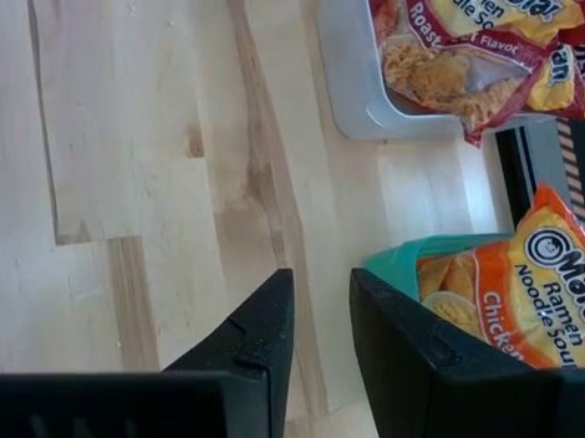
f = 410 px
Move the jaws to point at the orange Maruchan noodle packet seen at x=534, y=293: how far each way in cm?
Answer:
right 12.9 cm / down 6.3 cm
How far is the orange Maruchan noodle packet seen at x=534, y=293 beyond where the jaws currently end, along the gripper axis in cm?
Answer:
about 10.8 cm
